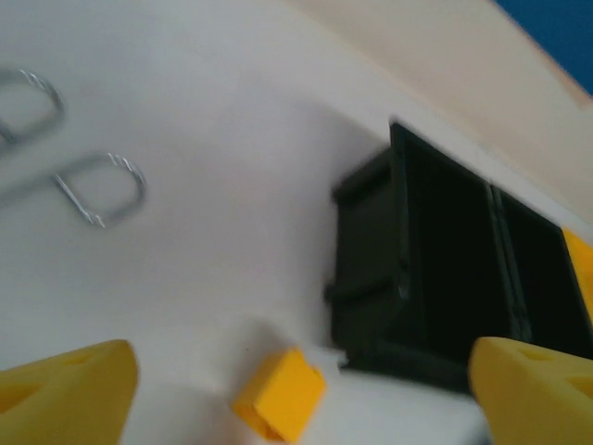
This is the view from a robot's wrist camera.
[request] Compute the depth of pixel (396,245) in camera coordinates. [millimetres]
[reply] 224 millimetres
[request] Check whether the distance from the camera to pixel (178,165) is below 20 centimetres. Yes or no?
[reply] no
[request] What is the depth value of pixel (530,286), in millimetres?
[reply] 372 millimetres
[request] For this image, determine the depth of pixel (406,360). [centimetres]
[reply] 24.0 centimetres
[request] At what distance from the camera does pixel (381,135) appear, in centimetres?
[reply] 40.1 centimetres
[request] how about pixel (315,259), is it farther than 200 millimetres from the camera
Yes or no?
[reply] yes
